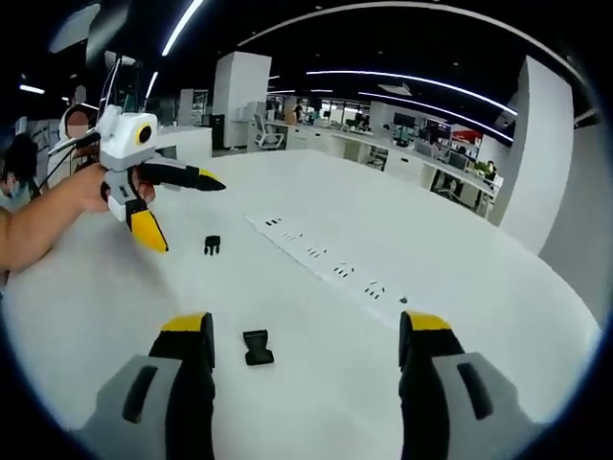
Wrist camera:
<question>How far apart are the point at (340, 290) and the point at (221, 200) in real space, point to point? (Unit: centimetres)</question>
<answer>25.9cm</answer>
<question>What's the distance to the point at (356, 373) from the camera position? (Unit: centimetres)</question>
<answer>12.0cm</answer>
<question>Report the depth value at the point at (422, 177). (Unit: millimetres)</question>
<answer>1802mm</answer>
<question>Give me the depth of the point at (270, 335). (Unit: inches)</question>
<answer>5.7in</answer>
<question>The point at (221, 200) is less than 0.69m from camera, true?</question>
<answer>yes</answer>
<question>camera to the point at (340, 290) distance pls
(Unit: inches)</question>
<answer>7.7in</answer>
